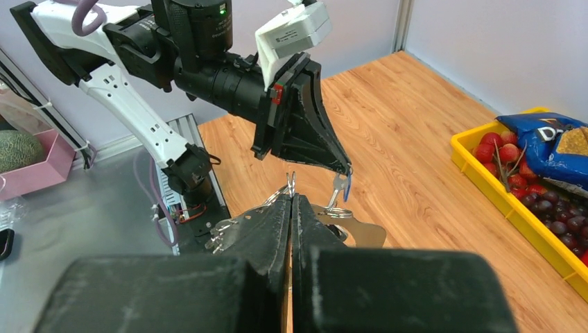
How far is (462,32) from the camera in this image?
779 mm

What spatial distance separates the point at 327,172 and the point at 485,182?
0.321 meters

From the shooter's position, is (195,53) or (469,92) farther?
(469,92)

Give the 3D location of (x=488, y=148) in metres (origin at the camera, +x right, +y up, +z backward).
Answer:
(0.407, 0.034, -0.607)

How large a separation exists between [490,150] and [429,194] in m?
0.150

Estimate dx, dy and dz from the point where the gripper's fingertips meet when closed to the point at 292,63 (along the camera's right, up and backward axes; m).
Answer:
(0.007, 0.109, -0.118)

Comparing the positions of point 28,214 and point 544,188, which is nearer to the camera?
point 544,188

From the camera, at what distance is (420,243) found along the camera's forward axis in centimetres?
56.2

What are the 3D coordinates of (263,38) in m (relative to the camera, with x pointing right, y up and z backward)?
(-0.021, 0.097, -0.229)

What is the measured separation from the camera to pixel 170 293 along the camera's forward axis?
0.031 m

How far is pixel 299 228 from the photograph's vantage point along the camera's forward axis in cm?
9.6

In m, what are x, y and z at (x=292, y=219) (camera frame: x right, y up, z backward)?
(0.000, -0.020, -0.107)

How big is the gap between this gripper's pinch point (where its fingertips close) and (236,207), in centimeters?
52.5

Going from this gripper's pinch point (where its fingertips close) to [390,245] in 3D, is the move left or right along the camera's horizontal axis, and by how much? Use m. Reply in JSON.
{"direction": "right", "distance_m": 0.194}

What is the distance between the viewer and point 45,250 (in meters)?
0.631

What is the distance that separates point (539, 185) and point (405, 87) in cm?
42.0

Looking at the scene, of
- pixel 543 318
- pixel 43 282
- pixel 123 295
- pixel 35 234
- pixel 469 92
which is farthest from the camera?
pixel 469 92

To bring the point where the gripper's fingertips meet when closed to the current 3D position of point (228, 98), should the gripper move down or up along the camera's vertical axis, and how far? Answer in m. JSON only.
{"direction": "up", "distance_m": 0.083}

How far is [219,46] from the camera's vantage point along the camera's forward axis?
26.8 cm

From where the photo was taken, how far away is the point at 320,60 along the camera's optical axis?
3.071ft

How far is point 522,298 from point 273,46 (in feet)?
1.844

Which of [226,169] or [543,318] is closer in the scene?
[543,318]

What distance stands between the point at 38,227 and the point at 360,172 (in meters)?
0.747

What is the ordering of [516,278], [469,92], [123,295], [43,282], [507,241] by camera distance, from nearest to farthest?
[123,295] → [516,278] → [507,241] → [43,282] → [469,92]

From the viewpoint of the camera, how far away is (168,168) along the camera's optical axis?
54.8 centimetres

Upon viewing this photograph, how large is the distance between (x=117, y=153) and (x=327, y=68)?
26.58 inches

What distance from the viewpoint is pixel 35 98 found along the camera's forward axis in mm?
660
